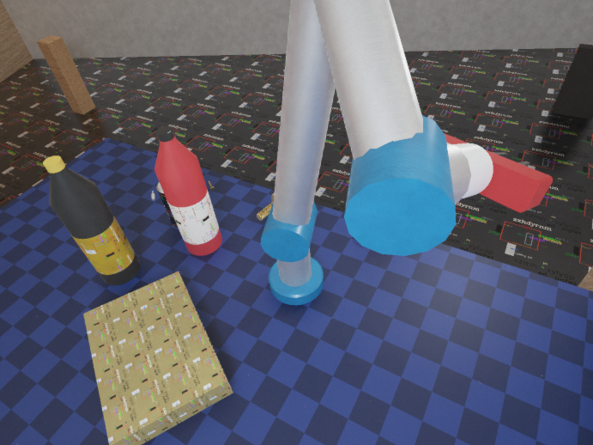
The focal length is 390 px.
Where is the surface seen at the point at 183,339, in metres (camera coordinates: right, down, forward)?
(-0.208, 0.215, 0.707)

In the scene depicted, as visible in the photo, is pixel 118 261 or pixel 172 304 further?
pixel 118 261

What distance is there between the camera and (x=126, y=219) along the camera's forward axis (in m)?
1.03

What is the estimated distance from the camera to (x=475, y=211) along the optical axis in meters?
2.10

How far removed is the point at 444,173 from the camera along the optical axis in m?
0.31

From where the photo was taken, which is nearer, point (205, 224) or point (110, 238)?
point (110, 238)

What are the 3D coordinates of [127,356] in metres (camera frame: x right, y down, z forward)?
(-0.304, 0.240, 0.691)

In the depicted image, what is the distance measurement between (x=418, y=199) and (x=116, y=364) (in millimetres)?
623

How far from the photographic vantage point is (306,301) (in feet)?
2.61

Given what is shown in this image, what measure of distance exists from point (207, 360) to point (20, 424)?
34.6 cm

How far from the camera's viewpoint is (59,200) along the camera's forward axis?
0.71 meters

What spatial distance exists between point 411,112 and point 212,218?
62.3 cm

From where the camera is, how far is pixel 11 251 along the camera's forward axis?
38.52 inches

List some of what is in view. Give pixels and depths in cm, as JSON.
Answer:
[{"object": "box", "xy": [152, 362], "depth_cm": 67.8}, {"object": "bottle", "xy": [186, 194], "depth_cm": 79.2}]

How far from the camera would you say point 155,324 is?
0.73 meters

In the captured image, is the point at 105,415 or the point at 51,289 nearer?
the point at 105,415

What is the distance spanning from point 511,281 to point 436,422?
1.146ft

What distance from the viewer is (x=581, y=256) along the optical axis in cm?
183.9
